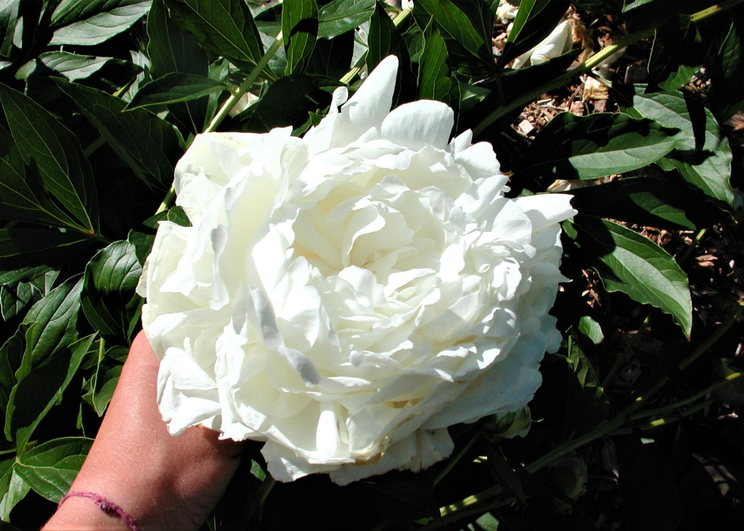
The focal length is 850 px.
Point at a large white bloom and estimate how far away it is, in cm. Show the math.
Pixel: (351, 288)
Opposite edges: (149, 336), (560, 241)
Span in pixels = √((560 − 149)² + (336 − 241)²) = 422 px
Real span ≈ 16.6 cm
Depth = focal length × real span / span in pixels = 850 × 16.6 / 422 = 33.4 cm
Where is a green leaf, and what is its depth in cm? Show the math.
Pixel: (597, 145)
Opposite edges: (525, 154), (675, 137)
Span in pixels = √((675 − 525)² + (154 − 137)²) = 151 px
Real span ≈ 7.7 cm
Depth = focal length × real span / span in pixels = 850 × 7.7 / 151 = 43.3 cm
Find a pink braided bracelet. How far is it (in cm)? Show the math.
Pixel: (102, 506)
Opposite edges: (68, 492), (136, 525)
Span in pixels = √((136 − 68)² + (525 − 492)²) = 76 px
Real span ≈ 3.4 cm
Depth = focal length × real span / span in pixels = 850 × 3.4 / 76 = 38.0 cm
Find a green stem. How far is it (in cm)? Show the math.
Pixel: (229, 107)
Opposite edges: (155, 213), (281, 33)
Span in pixels = √((281 − 155)² + (213 − 33)²) = 220 px
Real span ≈ 11.6 cm
Depth = focal length × real span / span in pixels = 850 × 11.6 / 220 = 44.8 cm
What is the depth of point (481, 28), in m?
0.428
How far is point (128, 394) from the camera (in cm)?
40.3
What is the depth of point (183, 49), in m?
0.439
